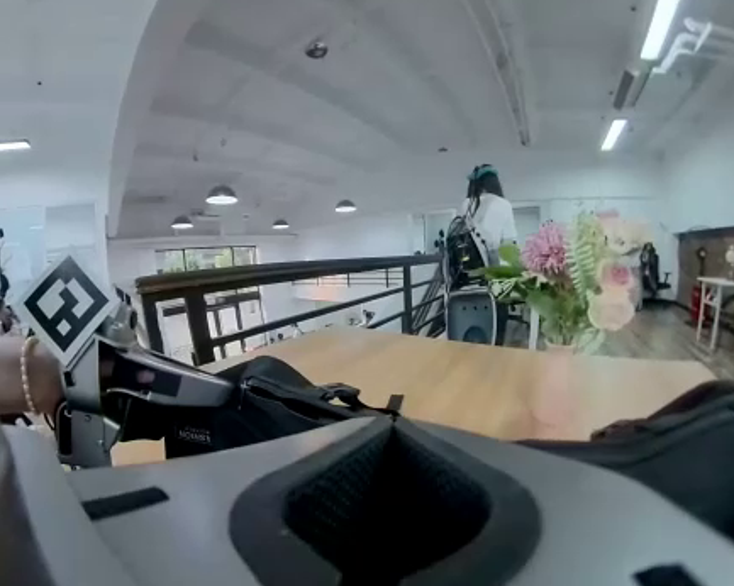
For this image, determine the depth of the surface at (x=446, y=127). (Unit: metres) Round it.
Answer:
4.39 metres
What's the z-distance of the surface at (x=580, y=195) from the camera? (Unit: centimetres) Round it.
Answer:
395 centimetres
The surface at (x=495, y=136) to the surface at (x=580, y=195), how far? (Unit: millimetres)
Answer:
2128 millimetres
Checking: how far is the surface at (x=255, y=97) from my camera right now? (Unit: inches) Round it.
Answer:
127 inches
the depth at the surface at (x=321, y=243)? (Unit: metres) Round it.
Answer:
6.99 metres
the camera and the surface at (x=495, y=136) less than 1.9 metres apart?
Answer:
no
